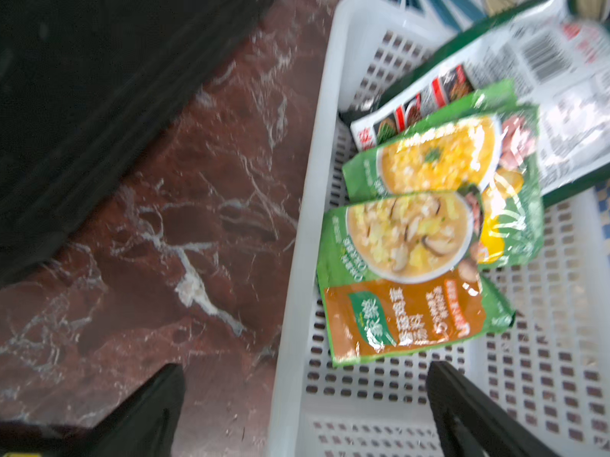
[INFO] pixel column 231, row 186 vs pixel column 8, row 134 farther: pixel column 231, row 186
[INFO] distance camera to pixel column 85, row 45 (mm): 125
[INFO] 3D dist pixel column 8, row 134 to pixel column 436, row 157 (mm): 269
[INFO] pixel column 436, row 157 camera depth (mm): 220
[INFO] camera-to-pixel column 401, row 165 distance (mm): 229
